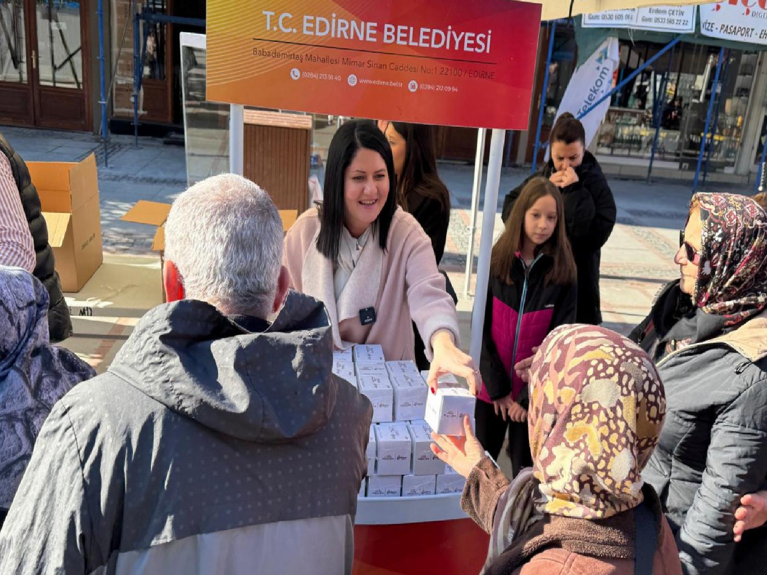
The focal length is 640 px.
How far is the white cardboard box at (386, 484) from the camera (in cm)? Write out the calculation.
Endpoints: (367, 485), (401, 487)
Actual size ≈ 10.1 cm
Apparent size = √((401 - 367)² + (487 - 485)²) = 34 px
Distance from the camera = focal length · actual size / apparent size = 640 · 10.1 / 34 = 190.1 cm
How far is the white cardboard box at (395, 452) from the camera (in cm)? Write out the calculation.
Endpoints: (393, 422), (393, 475)
Actual size ≈ 15.4 cm
Apparent size = 475 - 422 = 53 px
Distance from the camera = focal length · actual size / apparent size = 640 · 15.4 / 53 = 186.0 cm
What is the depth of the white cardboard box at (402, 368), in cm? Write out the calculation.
Endpoints: (386, 369), (417, 369)
Actual size ≈ 10.4 cm
Apparent size = 417 - 386 = 31 px
Distance from the camera = focal length · actual size / apparent size = 640 · 10.4 / 31 = 214.7 cm
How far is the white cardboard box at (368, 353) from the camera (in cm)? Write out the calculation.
Endpoints: (353, 353), (383, 352)
Actual size ≈ 10.4 cm
Apparent size = √((383 - 353)² + (353 - 352)²) = 30 px
Distance from the camera = focal length · actual size / apparent size = 640 · 10.4 / 30 = 221.9 cm
